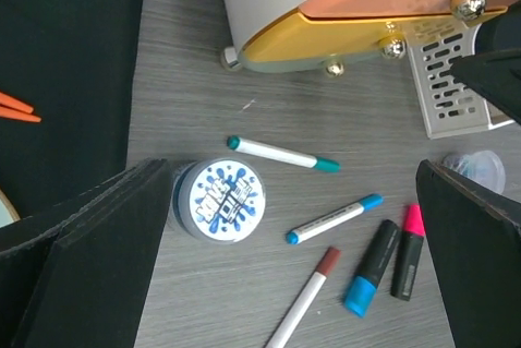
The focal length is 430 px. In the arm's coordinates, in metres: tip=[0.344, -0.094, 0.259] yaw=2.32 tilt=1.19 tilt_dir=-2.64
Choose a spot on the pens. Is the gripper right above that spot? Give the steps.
Pens: pixel (332, 220)
Spot straight below the gripper: (141, 197)
Offset right in the picture ≈ 0.187 m
Offset up in the picture ≈ -0.019 m
Picture right, in the arm's axes = (cos(yaw), sin(yaw)) = (cos(2.32), sin(2.32)) = (-0.681, 0.732)
Picture up, in the arm's axes = (-sin(yaw), cos(yaw)) = (-0.732, -0.681)
Move = offset right * picture right + offset up * picture up = 0.187 * (-0.681, 0.732) + (-0.019) * (-0.732, -0.681) = (-0.113, 0.150) m
Goal = tip + move = (0.344, -0.094) + (-0.113, 0.150) = (0.231, 0.056) m
Distance to move = sqrt((-0.113)^2 + 0.150^2) = 0.188 m
Lined up (within 0.02 m)? 0.188 >= 0.02, so no
